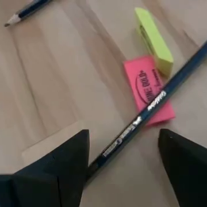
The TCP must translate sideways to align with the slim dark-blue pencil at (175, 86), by 3.3 centimetres right.
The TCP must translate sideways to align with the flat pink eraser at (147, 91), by 1.5 centimetres right.
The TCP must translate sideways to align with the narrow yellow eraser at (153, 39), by 1.9 centimetres right.
